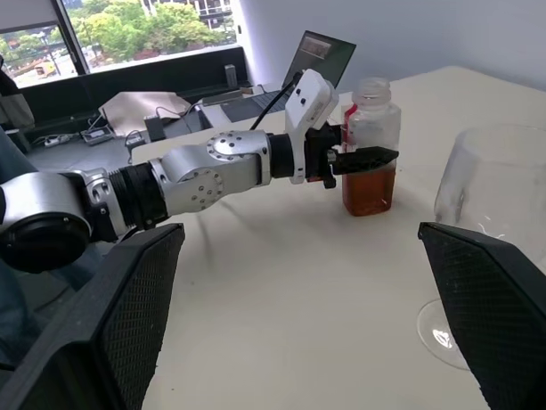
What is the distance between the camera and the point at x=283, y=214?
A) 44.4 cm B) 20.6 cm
A

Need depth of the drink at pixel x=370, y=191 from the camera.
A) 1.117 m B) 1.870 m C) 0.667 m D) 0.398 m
D

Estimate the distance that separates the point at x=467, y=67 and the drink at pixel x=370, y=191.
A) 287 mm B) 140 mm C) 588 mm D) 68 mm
C

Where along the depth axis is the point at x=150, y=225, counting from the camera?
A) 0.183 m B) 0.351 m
B

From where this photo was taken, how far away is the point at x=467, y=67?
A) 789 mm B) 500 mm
A

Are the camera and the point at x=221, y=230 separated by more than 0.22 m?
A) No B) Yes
B

